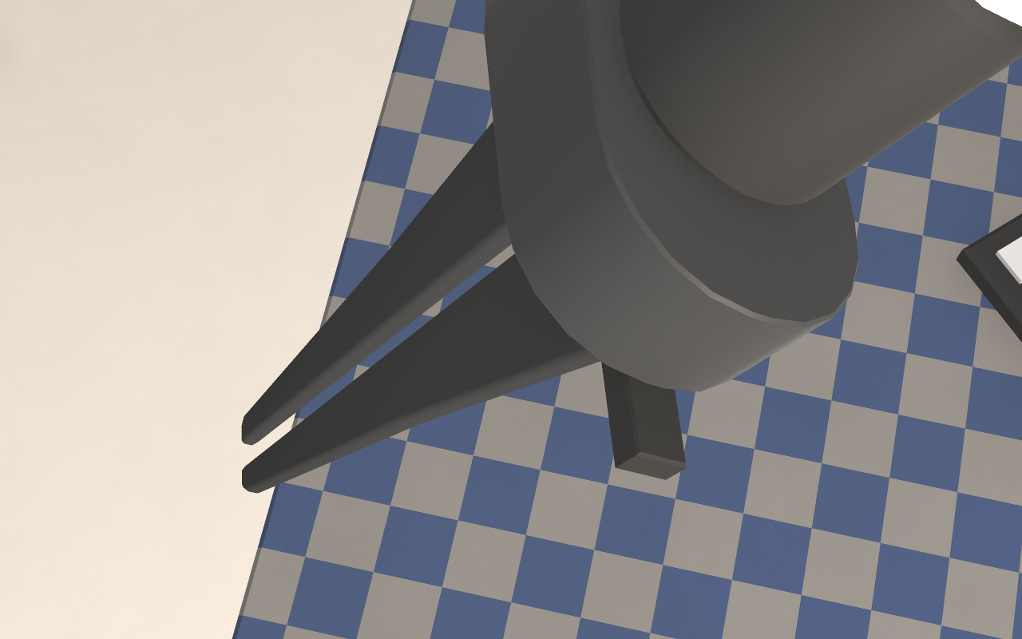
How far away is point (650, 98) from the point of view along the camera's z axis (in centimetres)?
25.3

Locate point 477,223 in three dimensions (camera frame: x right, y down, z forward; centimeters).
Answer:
(-0.6, -1.8, 31.7)

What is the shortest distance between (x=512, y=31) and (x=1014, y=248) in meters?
0.480

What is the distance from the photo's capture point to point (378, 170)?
73.3cm

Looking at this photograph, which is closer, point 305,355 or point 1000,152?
point 305,355

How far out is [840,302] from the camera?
0.266 meters

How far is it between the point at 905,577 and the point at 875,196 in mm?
168

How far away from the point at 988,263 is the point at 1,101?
3.570 ft

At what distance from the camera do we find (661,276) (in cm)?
24.7

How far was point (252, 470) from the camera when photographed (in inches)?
14.51

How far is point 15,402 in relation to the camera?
1.441 metres

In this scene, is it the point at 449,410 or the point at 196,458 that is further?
the point at 196,458

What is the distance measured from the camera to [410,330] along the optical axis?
70.5cm

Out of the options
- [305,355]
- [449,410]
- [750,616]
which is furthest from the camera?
[750,616]

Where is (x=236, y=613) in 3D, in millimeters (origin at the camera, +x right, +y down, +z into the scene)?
(-222, 238, 1376)

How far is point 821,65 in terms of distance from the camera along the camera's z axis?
23.7cm

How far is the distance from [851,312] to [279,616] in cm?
26.7

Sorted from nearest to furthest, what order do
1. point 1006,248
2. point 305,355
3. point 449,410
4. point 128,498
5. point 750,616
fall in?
point 449,410
point 305,355
point 750,616
point 1006,248
point 128,498

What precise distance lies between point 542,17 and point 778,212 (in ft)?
0.158

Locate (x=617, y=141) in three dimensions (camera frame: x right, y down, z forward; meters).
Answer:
(0.016, -0.026, 0.250)

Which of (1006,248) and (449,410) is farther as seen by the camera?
(1006,248)

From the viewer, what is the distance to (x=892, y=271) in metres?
0.720
